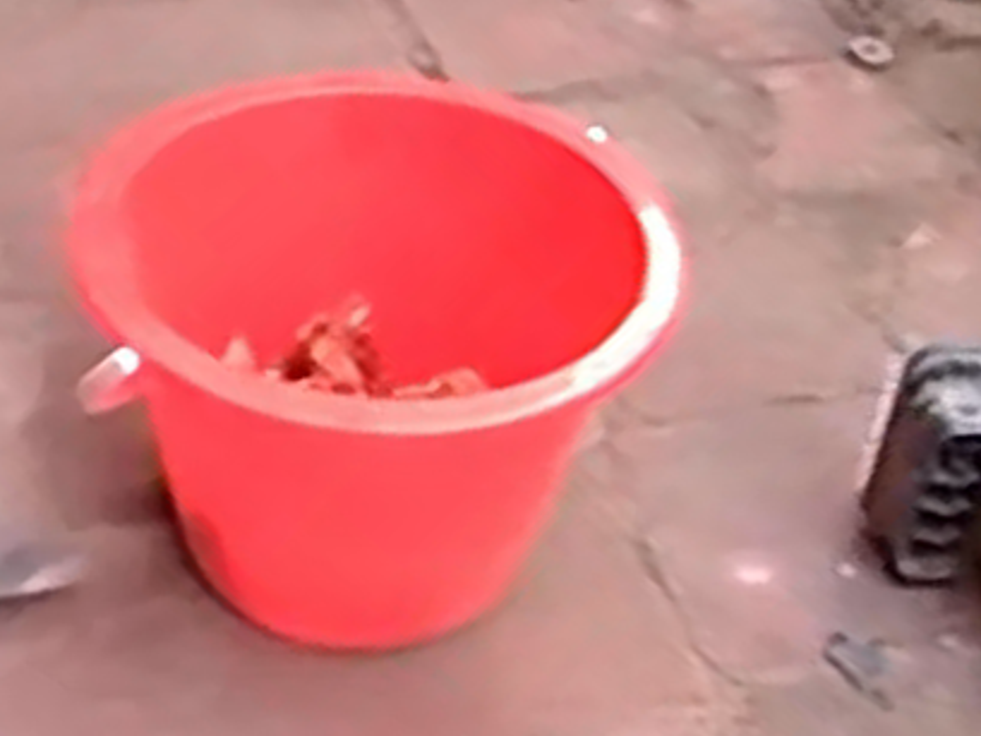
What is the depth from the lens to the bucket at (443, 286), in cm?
60.9
